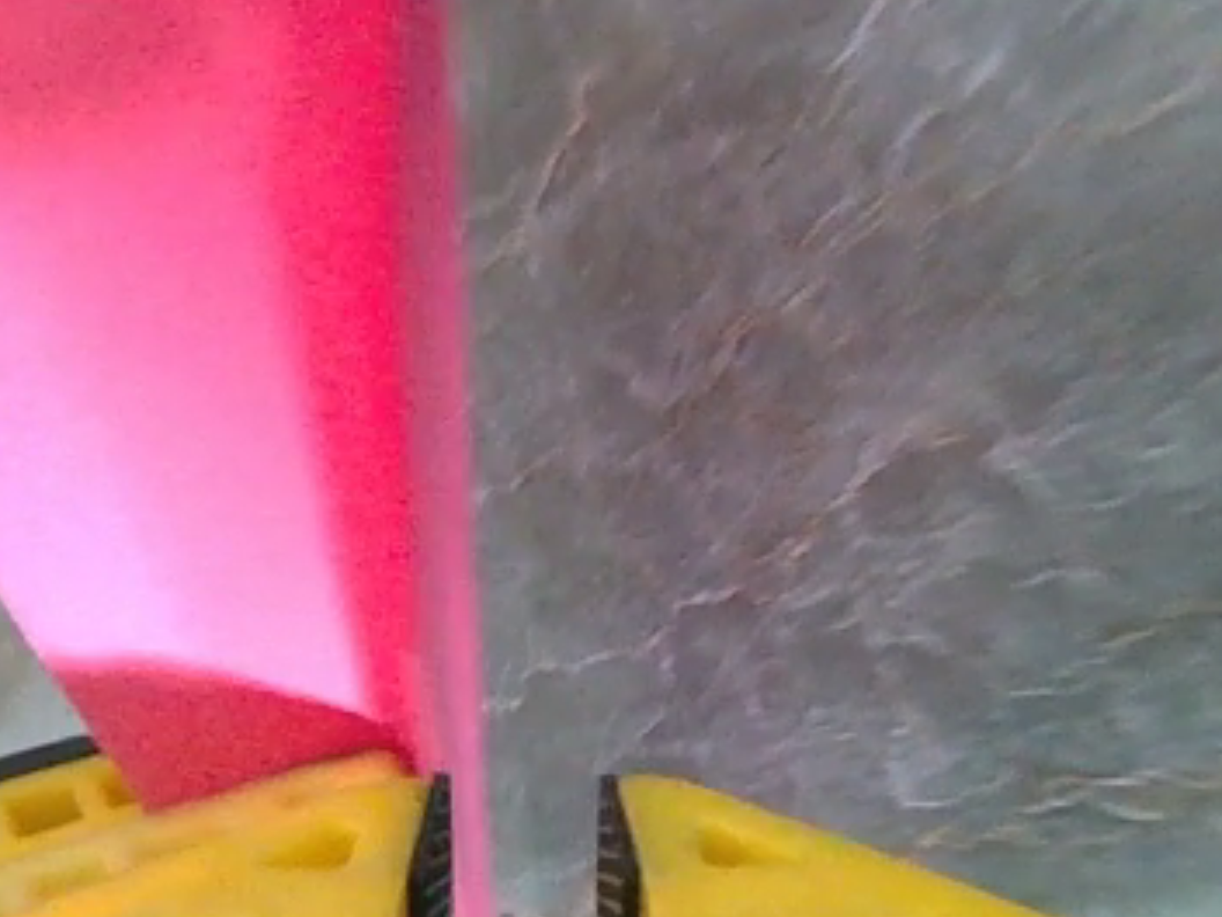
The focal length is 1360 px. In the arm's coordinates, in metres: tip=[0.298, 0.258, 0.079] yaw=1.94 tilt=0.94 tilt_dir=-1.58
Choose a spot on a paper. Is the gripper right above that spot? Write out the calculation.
Paper: at (251, 560)
Spot straight below the gripper: (1030, 637)
Gap right in the picture ≈ -0.062 m
Gap up in the picture ≈ 0.003 m
Picture right, in the arm's axes = (cos(yaw), sin(yaw)) = (cos(1.94), sin(1.94)) = (-0.361, 0.933)
Picture up, in the arm's axes = (-sin(yaw), cos(yaw)) = (-0.933, -0.361)
Move = gap right * picture right + gap up * picture up = -0.062 * (-0.361, 0.933) + 0.003 * (-0.933, -0.361) = (0.020, -0.059) m
Target = tip + move = (0.298, 0.258) + (0.020, -0.059) = (0.318, 0.199) m
Distance to move = sqrt(0.020^2 + (-0.059)^2) = 0.062 m
Lined up (within 0.02 m)? 0.062 >= 0.02, so no
